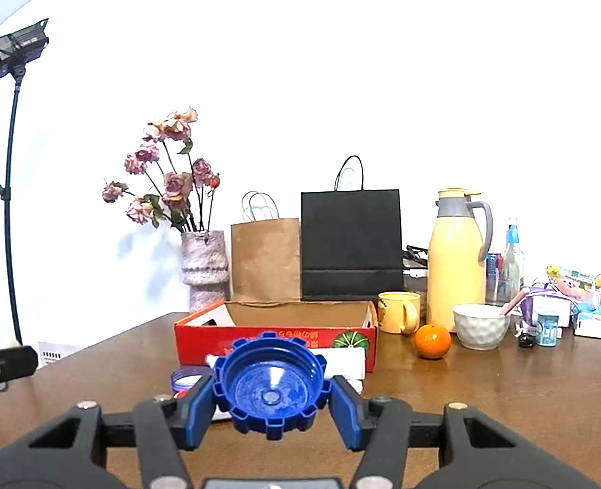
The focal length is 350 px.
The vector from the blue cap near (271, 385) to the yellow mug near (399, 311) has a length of 62.3 centimeters.
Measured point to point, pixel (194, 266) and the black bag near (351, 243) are 42.0 centimeters apart.
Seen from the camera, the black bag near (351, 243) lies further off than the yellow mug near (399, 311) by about 15.5 centimeters.
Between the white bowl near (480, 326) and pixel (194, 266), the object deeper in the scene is pixel (194, 266).
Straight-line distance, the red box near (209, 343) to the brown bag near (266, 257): 43.6 centimeters.
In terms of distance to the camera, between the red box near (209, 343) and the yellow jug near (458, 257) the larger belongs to the yellow jug.
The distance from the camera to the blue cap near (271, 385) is 13.8 centimeters.
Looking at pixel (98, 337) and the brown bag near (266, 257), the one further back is pixel (98, 337).
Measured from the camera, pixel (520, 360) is 49.5 centimeters away.
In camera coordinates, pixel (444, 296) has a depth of 71.2 centimeters.
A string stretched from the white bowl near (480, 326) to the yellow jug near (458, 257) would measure 18.1 centimeters.
